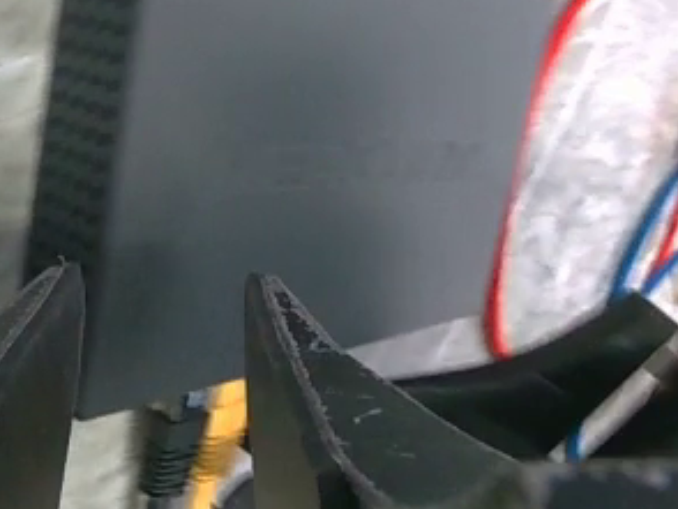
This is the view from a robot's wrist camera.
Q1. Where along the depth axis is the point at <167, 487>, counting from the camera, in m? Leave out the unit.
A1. 0.213

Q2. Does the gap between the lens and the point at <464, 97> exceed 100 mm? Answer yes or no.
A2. Yes.

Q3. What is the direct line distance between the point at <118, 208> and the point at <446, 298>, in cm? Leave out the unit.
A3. 13.3

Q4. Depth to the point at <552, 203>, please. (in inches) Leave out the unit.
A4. 15.0

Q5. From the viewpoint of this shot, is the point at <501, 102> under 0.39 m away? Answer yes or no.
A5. Yes.

